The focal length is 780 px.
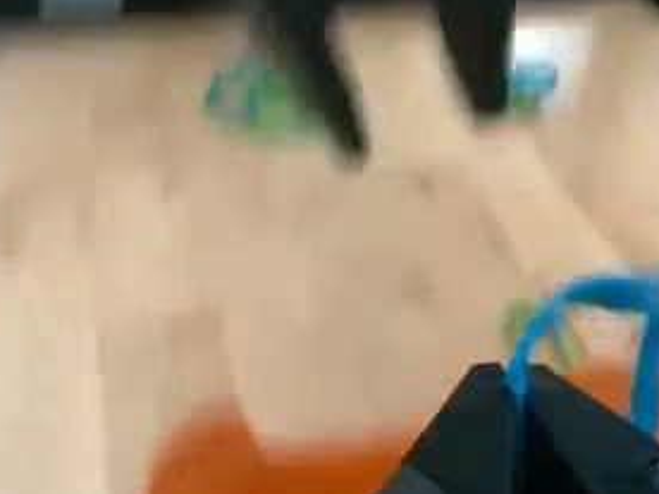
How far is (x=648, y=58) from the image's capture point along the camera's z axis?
0.521m

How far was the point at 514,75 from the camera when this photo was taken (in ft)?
1.622

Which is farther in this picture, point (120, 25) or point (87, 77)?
point (120, 25)

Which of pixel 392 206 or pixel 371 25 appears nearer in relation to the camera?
pixel 392 206

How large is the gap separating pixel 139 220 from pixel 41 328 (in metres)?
0.075

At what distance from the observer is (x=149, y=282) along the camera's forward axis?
350mm

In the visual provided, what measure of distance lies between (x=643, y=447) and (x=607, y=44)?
52.3cm

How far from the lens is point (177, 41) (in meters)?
0.530

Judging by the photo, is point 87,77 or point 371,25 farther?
point 371,25

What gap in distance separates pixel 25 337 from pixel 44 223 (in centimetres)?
7.4

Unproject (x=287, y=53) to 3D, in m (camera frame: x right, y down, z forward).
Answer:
(-0.007, -0.037, 0.154)

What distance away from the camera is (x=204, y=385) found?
304mm

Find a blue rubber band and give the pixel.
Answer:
(612, 325)

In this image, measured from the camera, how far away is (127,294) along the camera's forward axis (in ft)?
1.132

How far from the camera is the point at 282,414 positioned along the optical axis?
0.960 feet

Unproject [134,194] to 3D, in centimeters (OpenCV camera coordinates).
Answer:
(-9.4, -2.5, 40.0)

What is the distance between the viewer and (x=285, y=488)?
0.239 metres

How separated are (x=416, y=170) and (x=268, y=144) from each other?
8.3 cm
